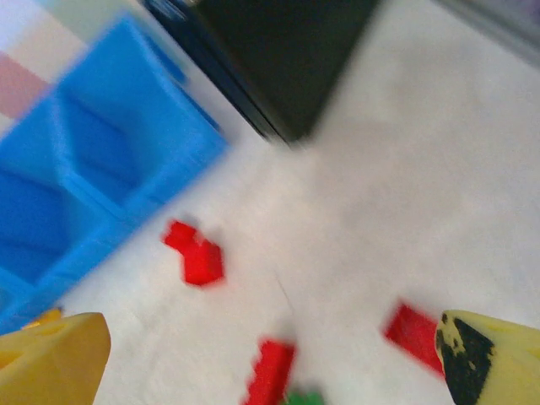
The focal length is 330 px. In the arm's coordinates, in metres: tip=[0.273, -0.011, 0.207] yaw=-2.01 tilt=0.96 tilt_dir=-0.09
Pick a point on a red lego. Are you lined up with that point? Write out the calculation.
Red lego: pixel (267, 387)
Spot straight below the gripper: (385, 343)
Offset right in the image: about -0.089 m
Offset up in the image: about -0.031 m
Image right, in the arm's axes = (cos(yaw), sin(yaw)) = (cos(-2.01), sin(-2.01)) = (-0.425, -0.905)
Image up, in the arm's axes = (-sin(yaw), cos(yaw)) = (0.905, -0.425)
Move = offset right * image right + offset up * image up = -0.089 * (-0.425, -0.905) + (-0.031) * (0.905, -0.425) = (0.010, 0.094) m
New position = tip + move = (0.273, -0.011) + (0.010, 0.094) = (0.283, 0.083) m
Length of the move = sqrt(0.010^2 + 0.094^2) = 0.095 m
Lined up (within 0.02 m)? 0.095 >= 0.02, so no
